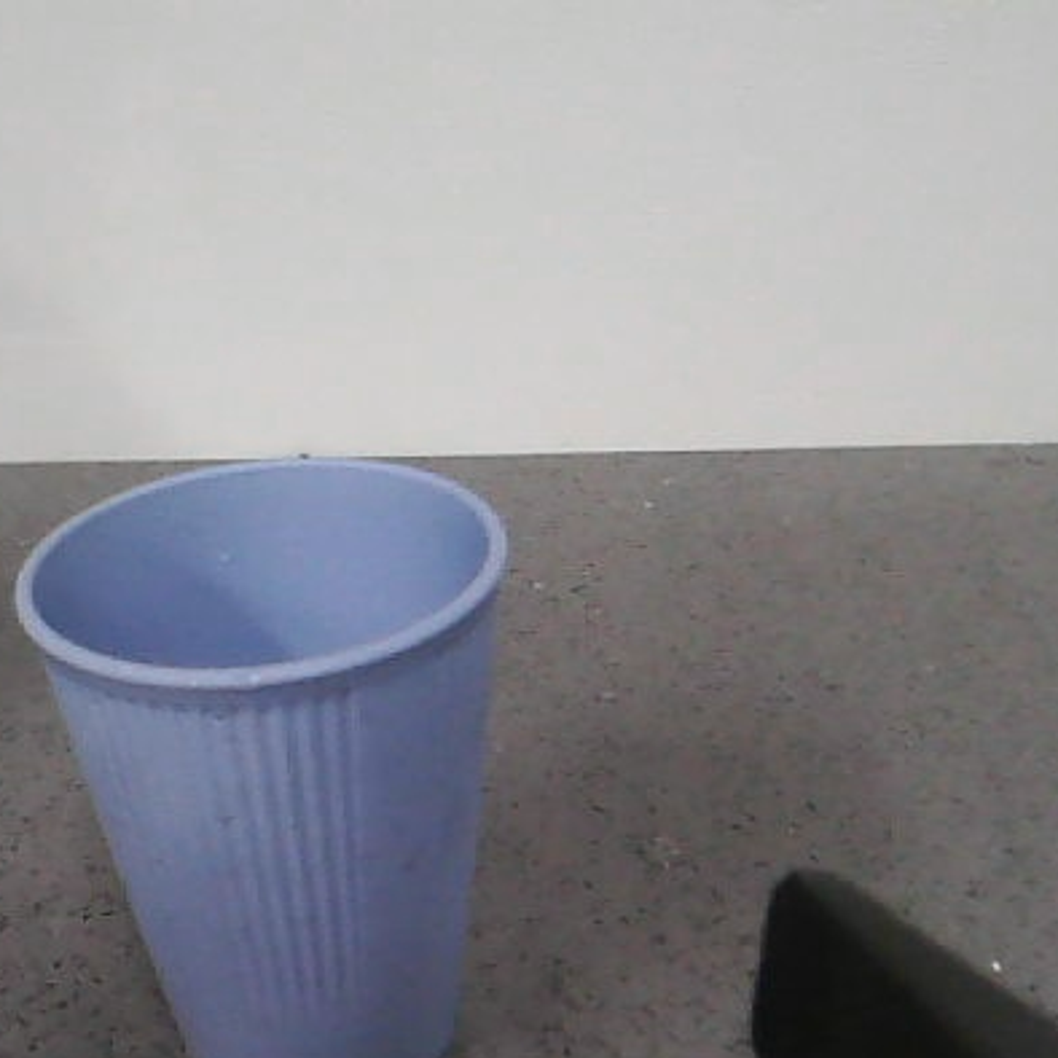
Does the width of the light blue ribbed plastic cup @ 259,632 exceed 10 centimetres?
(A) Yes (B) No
(B) No
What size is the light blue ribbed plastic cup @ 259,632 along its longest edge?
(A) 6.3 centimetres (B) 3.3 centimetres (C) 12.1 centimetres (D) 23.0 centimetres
(C) 12.1 centimetres
